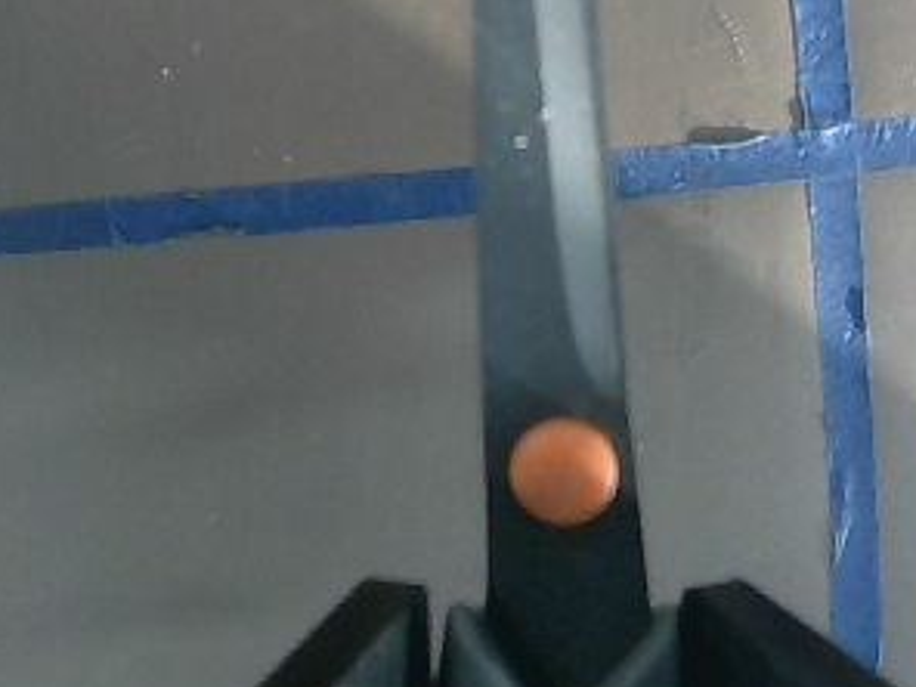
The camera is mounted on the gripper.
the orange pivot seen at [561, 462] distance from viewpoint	141 mm.
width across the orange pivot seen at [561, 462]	10 mm.
